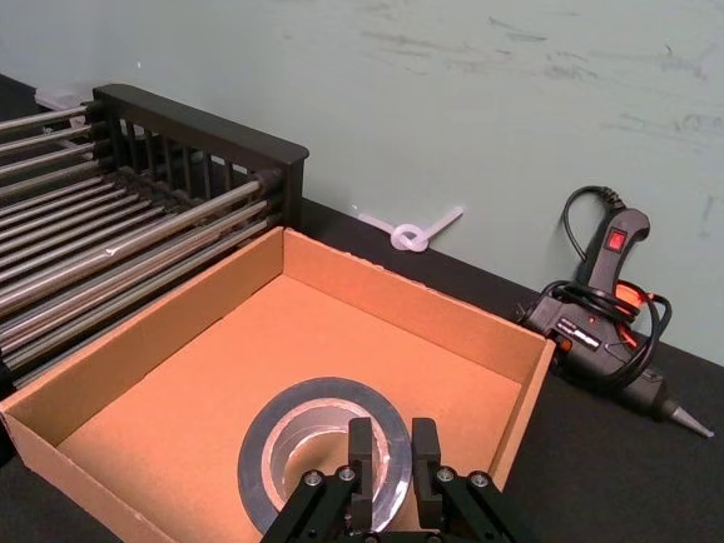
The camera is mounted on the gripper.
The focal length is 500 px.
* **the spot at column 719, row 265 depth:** 32 cm
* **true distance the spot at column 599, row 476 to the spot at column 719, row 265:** 17 cm
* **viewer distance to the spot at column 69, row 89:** 52 cm
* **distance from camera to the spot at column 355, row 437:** 16 cm
